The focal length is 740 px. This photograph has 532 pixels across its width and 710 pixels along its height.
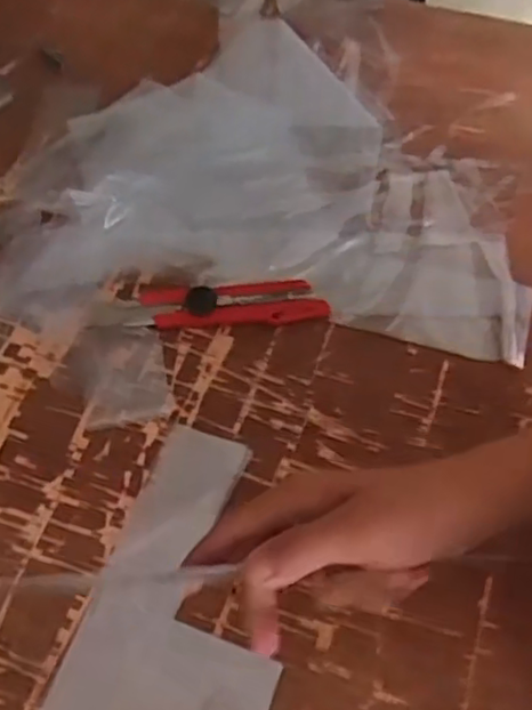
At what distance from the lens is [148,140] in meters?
0.618

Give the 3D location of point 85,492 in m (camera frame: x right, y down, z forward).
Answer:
(-0.117, 0.089, 0.472)

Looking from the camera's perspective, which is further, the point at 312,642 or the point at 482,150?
the point at 482,150

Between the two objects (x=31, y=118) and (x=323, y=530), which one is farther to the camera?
(x=31, y=118)

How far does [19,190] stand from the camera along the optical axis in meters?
0.607

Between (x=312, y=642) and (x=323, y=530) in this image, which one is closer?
(x=323, y=530)

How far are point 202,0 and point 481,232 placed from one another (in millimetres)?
370

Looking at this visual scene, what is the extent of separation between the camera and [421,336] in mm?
530

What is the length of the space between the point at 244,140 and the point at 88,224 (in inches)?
5.97

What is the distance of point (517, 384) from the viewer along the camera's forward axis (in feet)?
1.675

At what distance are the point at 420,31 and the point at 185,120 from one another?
241 millimetres

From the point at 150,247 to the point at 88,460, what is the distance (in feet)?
0.568

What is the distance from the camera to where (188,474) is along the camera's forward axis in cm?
47.8

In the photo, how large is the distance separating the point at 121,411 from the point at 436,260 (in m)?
0.259

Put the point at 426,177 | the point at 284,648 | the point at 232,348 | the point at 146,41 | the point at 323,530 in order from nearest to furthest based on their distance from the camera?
the point at 323,530 < the point at 284,648 < the point at 232,348 < the point at 426,177 < the point at 146,41

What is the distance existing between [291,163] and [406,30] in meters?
0.197

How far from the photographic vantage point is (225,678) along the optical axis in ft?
1.348

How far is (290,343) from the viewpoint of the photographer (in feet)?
1.732

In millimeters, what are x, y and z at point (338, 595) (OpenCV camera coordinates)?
(36, 120, 368)

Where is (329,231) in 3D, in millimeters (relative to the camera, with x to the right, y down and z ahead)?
(48, -94, 571)

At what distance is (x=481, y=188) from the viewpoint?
0.602 meters

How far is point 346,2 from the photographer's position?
70.9 centimetres

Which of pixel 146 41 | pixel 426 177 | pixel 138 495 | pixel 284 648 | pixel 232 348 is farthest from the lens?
pixel 146 41
